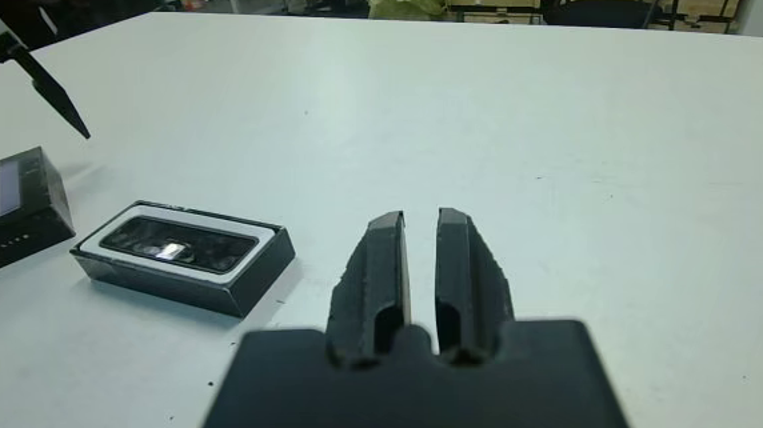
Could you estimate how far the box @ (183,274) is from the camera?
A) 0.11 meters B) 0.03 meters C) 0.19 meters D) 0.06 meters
C
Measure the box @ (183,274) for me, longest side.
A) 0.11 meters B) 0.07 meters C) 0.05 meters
A
